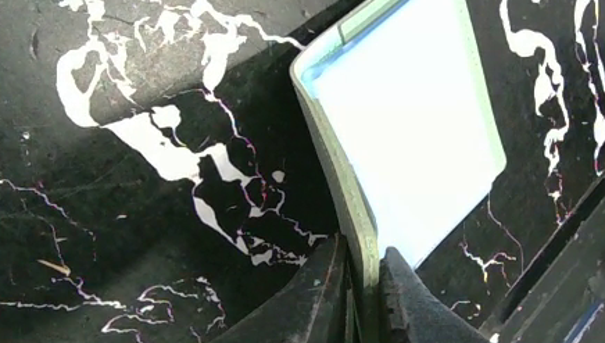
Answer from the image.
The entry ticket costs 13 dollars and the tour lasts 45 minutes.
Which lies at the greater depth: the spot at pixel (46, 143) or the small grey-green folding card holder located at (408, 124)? The small grey-green folding card holder located at (408, 124), by depth.
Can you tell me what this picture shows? Dark gripper fingers at the bottom of the picture are at the edge of a grey-green object with a bright white face, above a black surface with white veins.
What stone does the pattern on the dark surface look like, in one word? Marble
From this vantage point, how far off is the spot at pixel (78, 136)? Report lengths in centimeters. I'd estimate 16.4 centimetres.
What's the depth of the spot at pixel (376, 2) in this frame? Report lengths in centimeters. Depth: 20.1 centimetres.
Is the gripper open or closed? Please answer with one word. Closed
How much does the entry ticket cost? The entry ticket costs 13 dollars.
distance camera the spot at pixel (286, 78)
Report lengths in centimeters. Roughly 19.4 centimetres.
